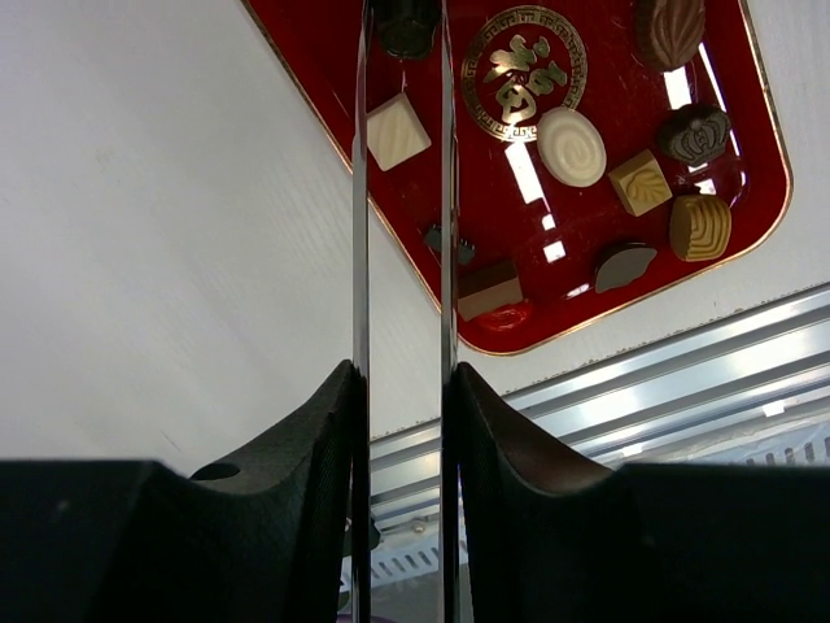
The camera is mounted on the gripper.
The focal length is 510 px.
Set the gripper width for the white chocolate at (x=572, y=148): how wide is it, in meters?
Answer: 0.026 m wide.
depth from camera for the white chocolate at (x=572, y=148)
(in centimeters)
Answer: I'd estimate 22.4 cm.
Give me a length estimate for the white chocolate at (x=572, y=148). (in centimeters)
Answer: 3.7 cm or so.
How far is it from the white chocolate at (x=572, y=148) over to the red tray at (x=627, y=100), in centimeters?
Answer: It's about 3.3 cm.
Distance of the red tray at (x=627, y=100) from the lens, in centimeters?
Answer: Close to 22.4 cm.
